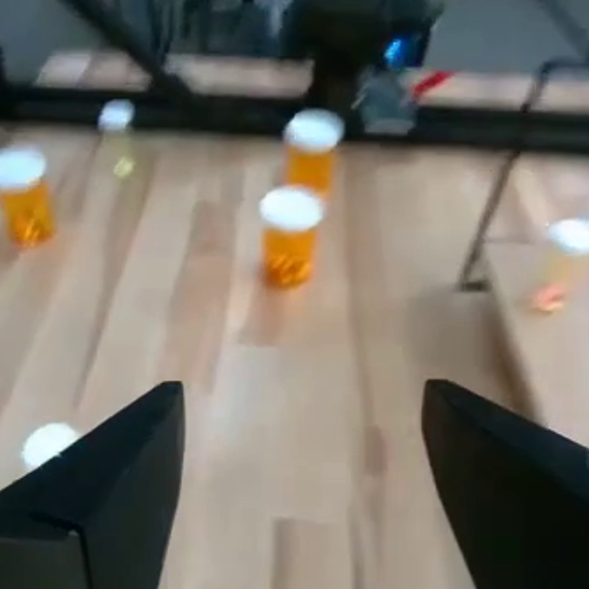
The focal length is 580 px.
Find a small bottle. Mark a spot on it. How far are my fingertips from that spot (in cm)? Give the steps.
Where the fingertips would meet: at (319, 410), depth: about 10.9 cm
Small bottle: at (115, 120), depth: about 51.6 cm
Forward = object depth - fingertip depth = 51.6 - 10.9 = 40.7 cm
Right of the fingertips: about -14.4 cm
Down from the fingertips: about -19.2 cm
Total distance = sqrt(forward^2 + right^2 + down^2) = sqrt(40.7^2 + (-14.4)^2 + (-19.2)^2) = 47.2 cm
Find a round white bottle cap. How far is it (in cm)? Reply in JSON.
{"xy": [16, 164], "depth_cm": 45.0}
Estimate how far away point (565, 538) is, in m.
0.07
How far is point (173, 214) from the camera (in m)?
0.52
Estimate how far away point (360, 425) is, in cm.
36.7
